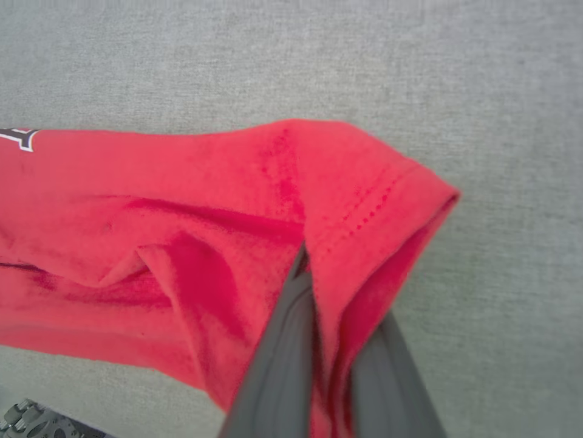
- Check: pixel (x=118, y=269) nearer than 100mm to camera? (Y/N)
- N
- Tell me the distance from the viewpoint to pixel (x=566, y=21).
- Maybe 115mm.
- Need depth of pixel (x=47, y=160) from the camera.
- The camera is 188mm from pixel (x=47, y=160).
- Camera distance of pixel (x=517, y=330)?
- 113mm.
